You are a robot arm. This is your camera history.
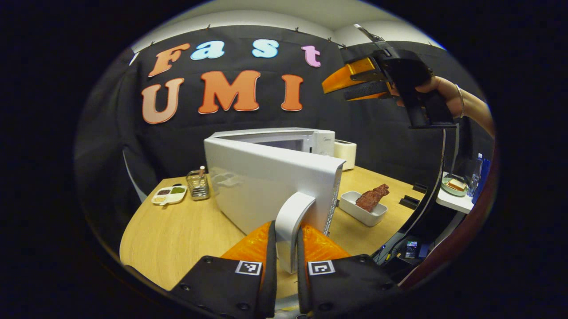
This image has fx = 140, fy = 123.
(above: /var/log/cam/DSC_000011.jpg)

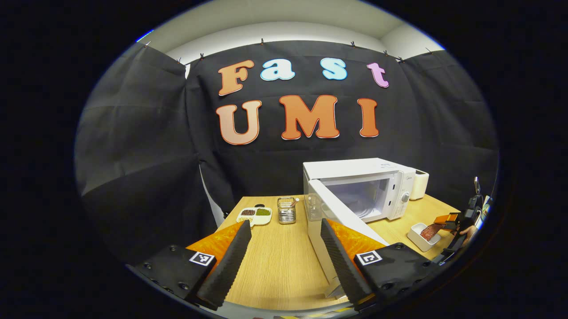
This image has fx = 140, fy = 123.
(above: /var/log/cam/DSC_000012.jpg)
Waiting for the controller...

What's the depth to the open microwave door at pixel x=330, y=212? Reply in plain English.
223 millimeters.
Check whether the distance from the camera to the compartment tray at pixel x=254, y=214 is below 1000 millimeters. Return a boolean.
true
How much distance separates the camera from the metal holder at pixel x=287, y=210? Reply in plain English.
580 millimeters from the camera.
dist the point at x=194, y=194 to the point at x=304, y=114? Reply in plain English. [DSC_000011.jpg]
Close to 864 millimeters.
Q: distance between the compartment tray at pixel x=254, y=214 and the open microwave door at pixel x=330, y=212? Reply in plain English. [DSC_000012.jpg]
Approximately 486 millimeters.
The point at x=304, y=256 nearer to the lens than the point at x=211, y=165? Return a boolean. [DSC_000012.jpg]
true
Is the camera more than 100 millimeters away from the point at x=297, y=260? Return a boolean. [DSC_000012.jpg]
true
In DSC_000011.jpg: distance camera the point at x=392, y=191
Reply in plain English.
464 millimeters, roughly.
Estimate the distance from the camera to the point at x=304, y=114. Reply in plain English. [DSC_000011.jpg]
Estimated at 942 millimeters.
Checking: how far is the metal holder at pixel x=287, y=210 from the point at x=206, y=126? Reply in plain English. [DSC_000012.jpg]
Roughly 873 millimeters.
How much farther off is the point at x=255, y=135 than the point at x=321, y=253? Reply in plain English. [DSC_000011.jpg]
Approximately 303 millimeters.
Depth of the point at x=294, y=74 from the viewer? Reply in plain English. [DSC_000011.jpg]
It's about 828 millimeters away.
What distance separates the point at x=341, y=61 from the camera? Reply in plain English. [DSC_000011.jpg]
Somewhere near 947 millimeters.
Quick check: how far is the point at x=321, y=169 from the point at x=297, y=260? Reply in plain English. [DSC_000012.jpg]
It's about 368 millimeters.
